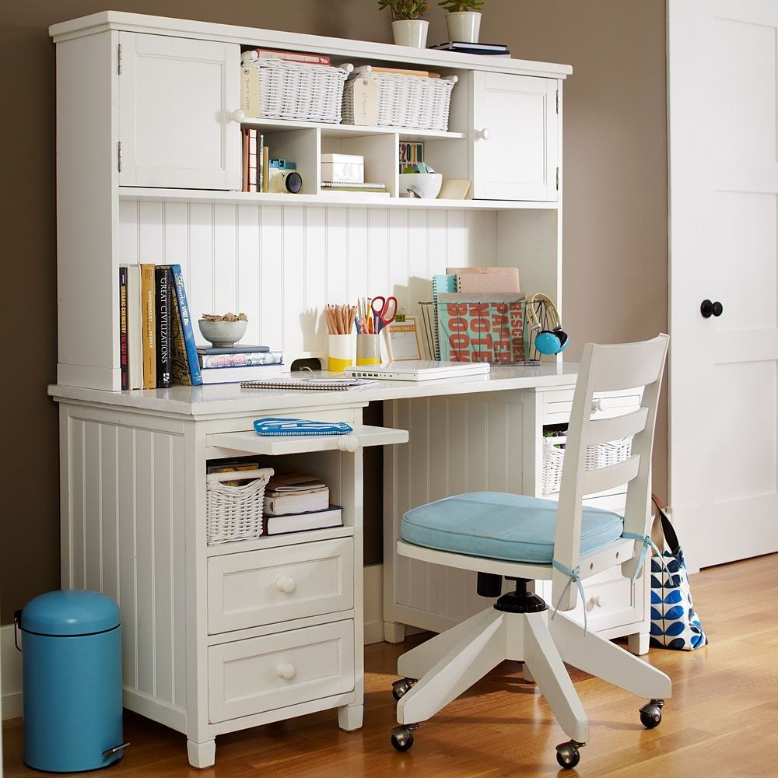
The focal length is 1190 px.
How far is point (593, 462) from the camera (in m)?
3.03
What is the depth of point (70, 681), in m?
2.42
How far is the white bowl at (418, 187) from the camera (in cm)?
318.9
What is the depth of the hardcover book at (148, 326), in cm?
268.8
